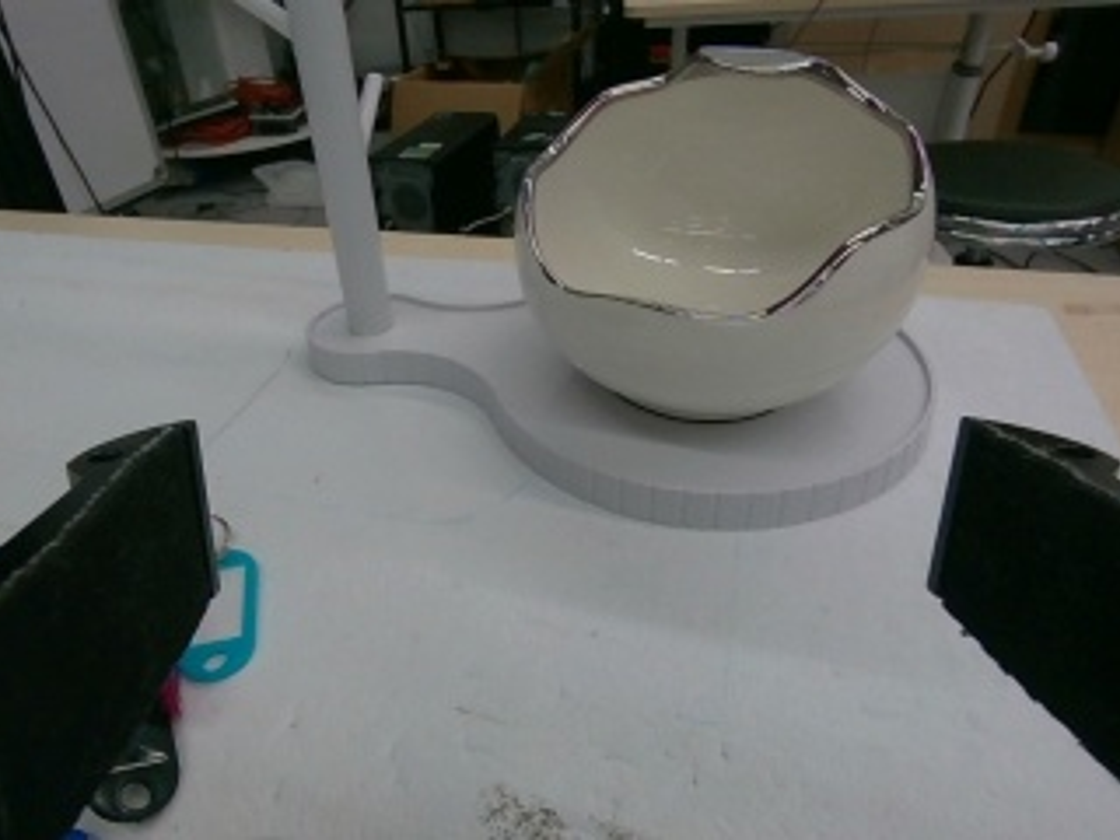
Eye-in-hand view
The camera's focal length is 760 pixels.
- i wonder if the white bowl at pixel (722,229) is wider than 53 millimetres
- yes
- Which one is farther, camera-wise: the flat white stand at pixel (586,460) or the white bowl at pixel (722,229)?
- the white bowl
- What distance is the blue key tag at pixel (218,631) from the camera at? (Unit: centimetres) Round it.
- ~22 centimetres
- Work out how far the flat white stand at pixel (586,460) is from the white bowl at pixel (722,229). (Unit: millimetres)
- ~114 millimetres
